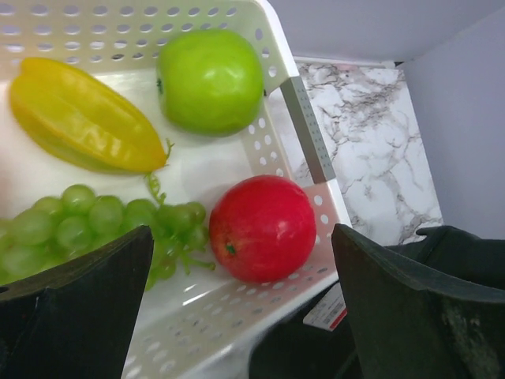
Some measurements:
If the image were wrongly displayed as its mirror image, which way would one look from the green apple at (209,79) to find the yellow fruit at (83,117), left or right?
right
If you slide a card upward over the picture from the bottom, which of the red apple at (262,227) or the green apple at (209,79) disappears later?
the green apple
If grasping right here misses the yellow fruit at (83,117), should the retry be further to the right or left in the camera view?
left
